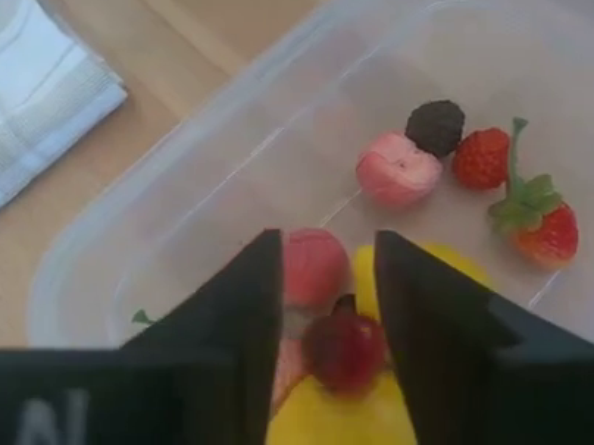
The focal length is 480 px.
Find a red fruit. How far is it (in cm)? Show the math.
Pixel: (343, 339)
Opposite edges: (344, 312), (344, 395)
Apparent size = 395 - 312 = 83 px
Real size: about 2.4 cm
Distance = focal length * real size / apparent size = 480 * 2.4 / 83 = 13.9 cm
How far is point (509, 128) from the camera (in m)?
0.205
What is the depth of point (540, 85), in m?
0.210
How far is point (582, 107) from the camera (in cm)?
20.3
